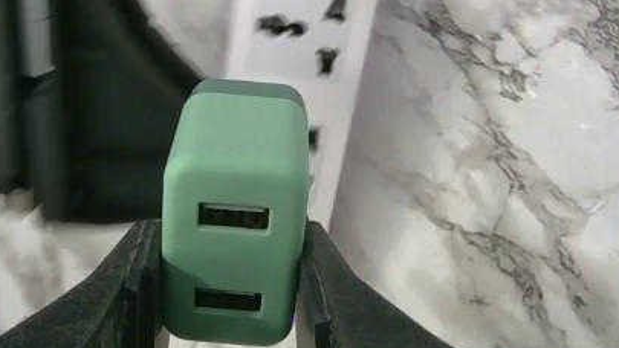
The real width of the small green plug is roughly 25mm.
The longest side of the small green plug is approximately 51mm.
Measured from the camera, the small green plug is 117mm away.
